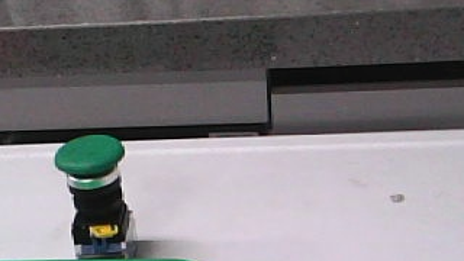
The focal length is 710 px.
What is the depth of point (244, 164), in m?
0.520
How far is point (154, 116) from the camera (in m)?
0.568
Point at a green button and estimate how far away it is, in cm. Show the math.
Location: (90, 155)
Endpoints: (55, 156), (122, 156)
Apparent size = 122 - 55 = 67 px
Real size ≈ 3.6 cm
Depth = focal length · real size / apparent size = 710 · 3.6 / 67 = 38.1 cm
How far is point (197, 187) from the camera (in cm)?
49.8
